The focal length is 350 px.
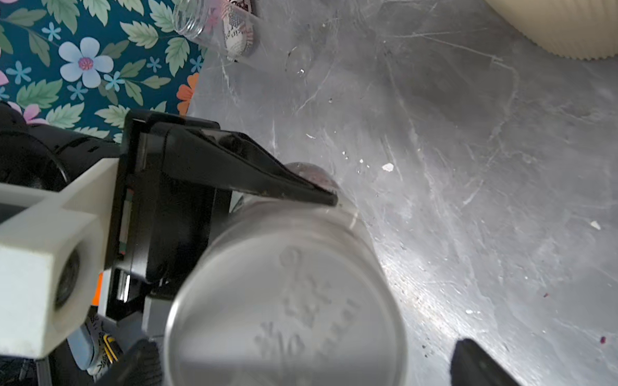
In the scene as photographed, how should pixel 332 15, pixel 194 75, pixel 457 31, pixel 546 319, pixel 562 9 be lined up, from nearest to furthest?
pixel 562 9 < pixel 546 319 < pixel 457 31 < pixel 332 15 < pixel 194 75

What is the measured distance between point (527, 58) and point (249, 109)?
387 millimetres

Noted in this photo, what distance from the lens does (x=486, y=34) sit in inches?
12.73

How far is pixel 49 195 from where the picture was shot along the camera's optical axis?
5.09 inches

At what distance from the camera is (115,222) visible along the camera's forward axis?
169 millimetres

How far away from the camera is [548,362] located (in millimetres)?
283

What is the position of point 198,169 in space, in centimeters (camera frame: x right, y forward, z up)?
(-5.5, 17.1, 1.2)

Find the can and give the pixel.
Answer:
(237, 16)

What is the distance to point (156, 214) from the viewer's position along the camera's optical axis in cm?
16.7

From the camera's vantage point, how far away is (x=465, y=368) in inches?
3.58

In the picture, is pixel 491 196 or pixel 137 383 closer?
pixel 137 383

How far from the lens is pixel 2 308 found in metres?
0.095

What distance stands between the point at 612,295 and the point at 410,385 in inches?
7.12

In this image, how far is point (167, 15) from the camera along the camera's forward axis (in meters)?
0.659

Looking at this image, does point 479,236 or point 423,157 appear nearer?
point 479,236

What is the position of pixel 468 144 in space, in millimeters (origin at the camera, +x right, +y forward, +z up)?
(147, 330, 44)

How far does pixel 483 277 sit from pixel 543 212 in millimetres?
69

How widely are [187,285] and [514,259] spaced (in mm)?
283
